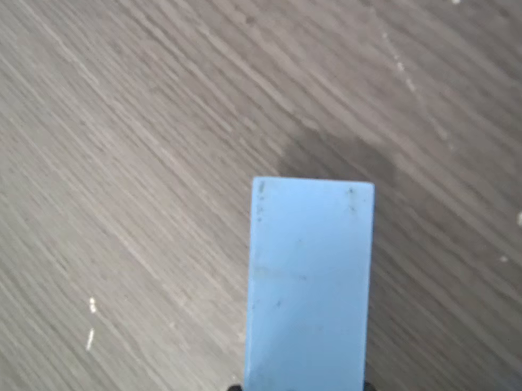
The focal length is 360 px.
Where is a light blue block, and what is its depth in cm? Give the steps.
Pixel: (311, 237)
Opposite edges: (247, 312), (366, 318)
Size in the image = sqrt((366 - 247)^2 + (318 - 312)^2) = 119 px
Actual size ≈ 2.7 cm
Distance from the camera = focal length * actual size / size in the image = 360 * 2.7 / 119 = 8.2 cm
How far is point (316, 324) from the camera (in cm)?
8.0
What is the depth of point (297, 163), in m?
0.106
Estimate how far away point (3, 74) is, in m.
0.134
